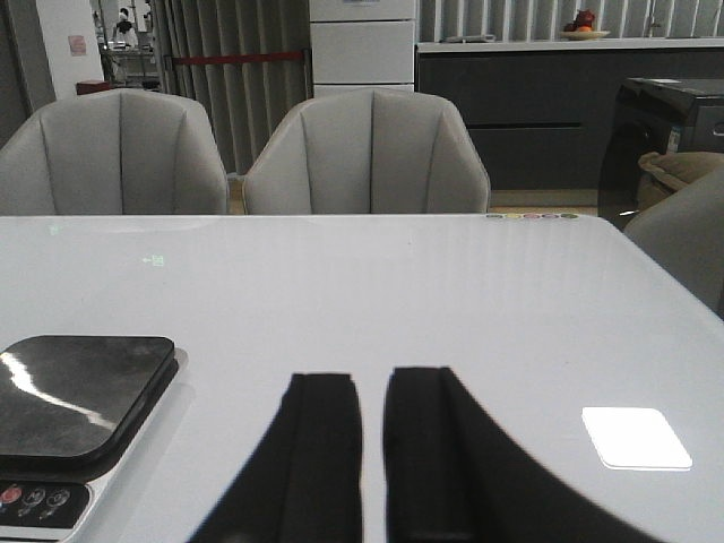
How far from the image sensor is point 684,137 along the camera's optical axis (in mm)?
1553

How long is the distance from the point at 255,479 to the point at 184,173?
1098 millimetres

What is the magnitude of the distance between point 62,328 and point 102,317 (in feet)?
0.122

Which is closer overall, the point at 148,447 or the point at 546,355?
the point at 148,447

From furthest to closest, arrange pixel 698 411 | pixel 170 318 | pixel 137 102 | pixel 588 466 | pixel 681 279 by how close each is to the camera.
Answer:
pixel 137 102, pixel 681 279, pixel 170 318, pixel 698 411, pixel 588 466

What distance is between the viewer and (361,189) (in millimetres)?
1162

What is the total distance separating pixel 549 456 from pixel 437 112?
32.99 inches

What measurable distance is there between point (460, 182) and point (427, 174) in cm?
9.3

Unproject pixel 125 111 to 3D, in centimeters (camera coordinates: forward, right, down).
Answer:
(117.4, -48.9, -30.7)

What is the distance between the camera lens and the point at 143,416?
1.263ft

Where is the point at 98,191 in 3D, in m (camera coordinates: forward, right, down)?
(1.174, -0.543, -0.139)

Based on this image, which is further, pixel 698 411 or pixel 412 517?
pixel 698 411

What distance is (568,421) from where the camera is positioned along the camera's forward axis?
41.1 cm

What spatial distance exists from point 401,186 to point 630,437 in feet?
2.607

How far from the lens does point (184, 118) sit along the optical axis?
1.139 meters

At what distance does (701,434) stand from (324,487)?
15.89 inches

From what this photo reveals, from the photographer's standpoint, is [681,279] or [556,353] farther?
[681,279]

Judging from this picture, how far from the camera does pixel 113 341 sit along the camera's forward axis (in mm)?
460

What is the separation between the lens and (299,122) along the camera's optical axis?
44.72 inches

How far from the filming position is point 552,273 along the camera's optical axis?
0.657m

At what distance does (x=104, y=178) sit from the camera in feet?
3.854

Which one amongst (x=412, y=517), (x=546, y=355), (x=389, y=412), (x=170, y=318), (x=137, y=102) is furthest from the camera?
(x=137, y=102)

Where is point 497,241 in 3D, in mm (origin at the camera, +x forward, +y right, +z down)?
(759, 188, -23)
